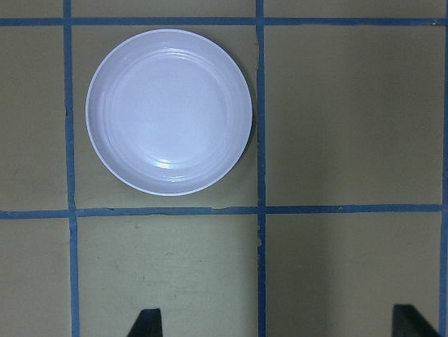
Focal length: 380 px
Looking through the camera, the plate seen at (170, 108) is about 47.7 cm away.
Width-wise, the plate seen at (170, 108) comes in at 20.2 cm.
